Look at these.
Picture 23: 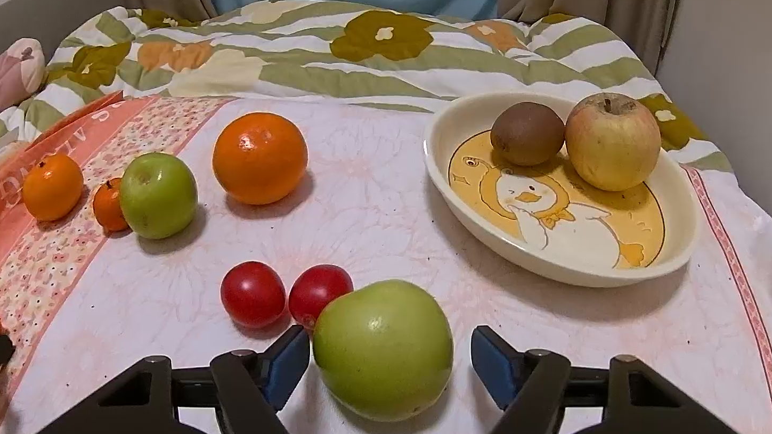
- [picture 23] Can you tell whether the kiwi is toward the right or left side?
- right
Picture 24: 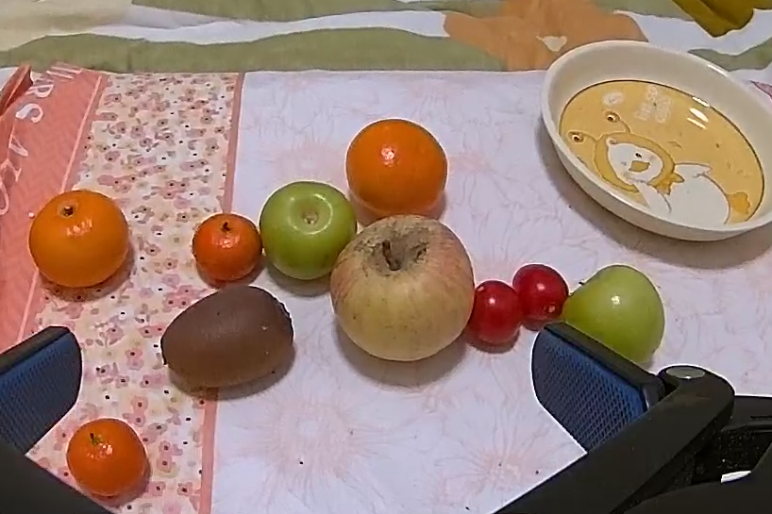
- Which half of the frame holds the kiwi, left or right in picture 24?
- left
